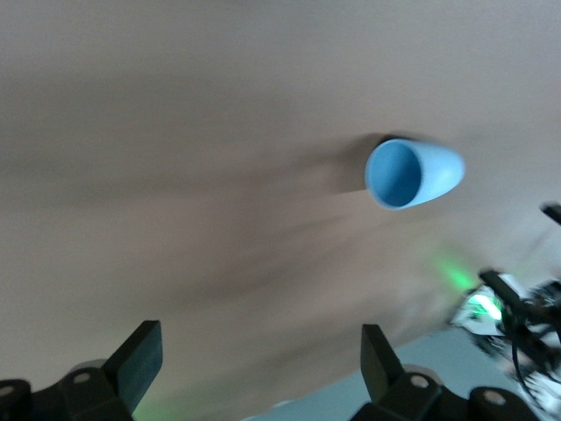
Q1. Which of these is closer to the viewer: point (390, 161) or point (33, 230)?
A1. point (33, 230)

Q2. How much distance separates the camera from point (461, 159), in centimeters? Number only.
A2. 49.9

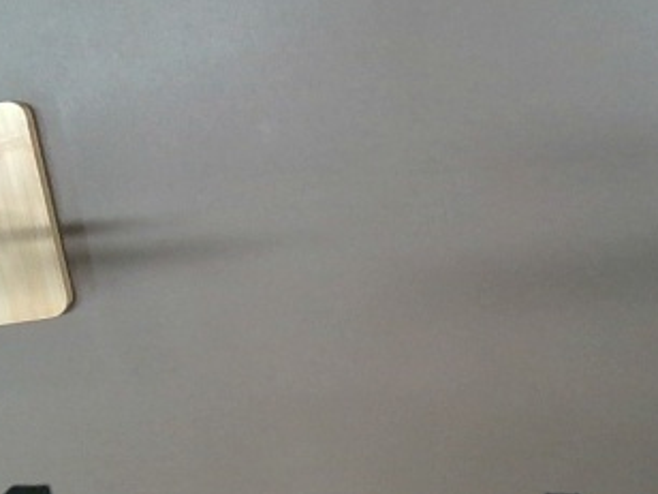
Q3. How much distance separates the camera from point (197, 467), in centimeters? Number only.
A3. 65.4

